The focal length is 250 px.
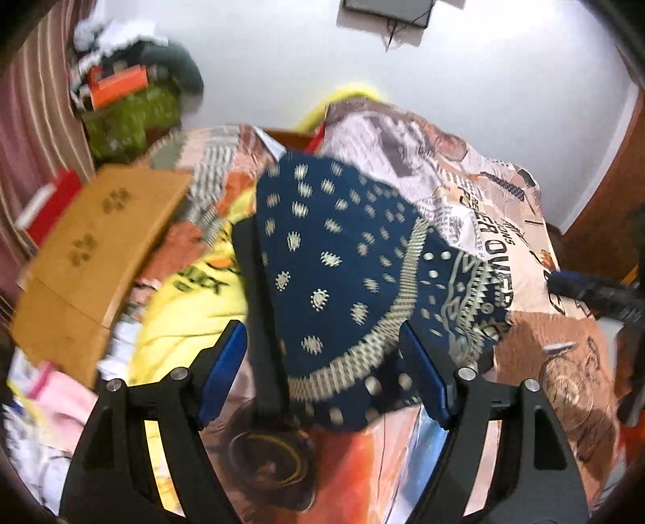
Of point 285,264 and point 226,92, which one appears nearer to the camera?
point 285,264

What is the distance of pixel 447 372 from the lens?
0.07 meters

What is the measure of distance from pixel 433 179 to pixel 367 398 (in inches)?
16.78

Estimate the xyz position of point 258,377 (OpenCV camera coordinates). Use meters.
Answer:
(-0.054, 0.098, 0.185)

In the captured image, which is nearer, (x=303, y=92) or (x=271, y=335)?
(x=271, y=335)

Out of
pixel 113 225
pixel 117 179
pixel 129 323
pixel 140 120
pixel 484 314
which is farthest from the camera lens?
pixel 140 120

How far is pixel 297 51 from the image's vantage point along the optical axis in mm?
882

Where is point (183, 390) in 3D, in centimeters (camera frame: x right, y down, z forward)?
(-4.4, 4.1, 6.1)

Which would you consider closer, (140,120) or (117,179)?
(117,179)

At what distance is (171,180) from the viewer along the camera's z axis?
1.416 feet

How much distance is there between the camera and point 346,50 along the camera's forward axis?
87.5 centimetres

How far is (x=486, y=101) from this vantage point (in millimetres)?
949

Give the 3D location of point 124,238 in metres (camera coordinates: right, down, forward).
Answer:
(-0.341, -0.037, 0.325)

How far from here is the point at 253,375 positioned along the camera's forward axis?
19.0cm

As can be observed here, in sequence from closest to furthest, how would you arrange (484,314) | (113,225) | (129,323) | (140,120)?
(484,314) < (129,323) < (113,225) < (140,120)

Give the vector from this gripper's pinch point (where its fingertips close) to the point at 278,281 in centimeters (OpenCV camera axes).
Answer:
(-2.7, -2.2, 1.8)

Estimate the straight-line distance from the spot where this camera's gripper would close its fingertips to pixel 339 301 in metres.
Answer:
0.02

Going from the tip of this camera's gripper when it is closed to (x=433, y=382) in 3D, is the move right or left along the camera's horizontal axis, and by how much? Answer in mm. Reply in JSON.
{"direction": "right", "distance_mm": 37}

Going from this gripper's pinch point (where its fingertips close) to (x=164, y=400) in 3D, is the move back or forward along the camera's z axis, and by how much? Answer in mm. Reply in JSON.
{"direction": "back", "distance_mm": 77}

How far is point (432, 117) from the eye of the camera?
111.0cm

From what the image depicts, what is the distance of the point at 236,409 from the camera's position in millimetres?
177

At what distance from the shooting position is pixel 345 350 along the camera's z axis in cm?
12.0

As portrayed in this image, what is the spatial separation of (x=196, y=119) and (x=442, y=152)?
4.447ft

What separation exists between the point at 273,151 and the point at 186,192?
1.080ft

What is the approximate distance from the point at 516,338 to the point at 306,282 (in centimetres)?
30.0

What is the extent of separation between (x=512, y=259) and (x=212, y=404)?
0.41m

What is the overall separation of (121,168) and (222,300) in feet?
1.71
